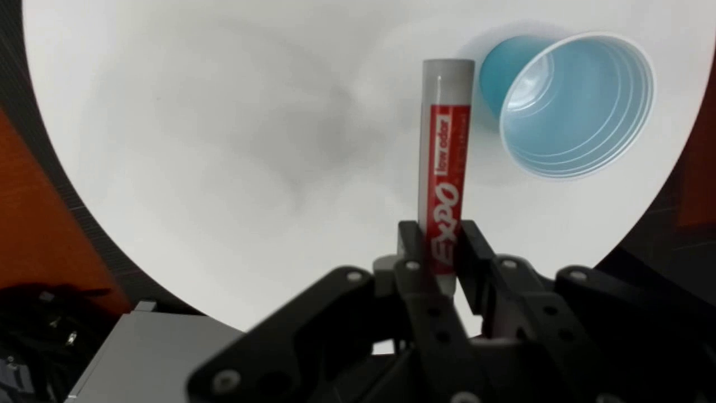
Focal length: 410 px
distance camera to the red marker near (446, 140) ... 144 millimeters
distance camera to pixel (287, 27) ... 343 millimeters
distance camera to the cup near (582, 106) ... 320 millimeters
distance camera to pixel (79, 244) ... 1309 millimeters
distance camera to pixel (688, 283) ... 1557 millimeters
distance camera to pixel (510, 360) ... 90 millimeters
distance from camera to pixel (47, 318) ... 1384 millimeters
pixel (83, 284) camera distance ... 1395 millimeters
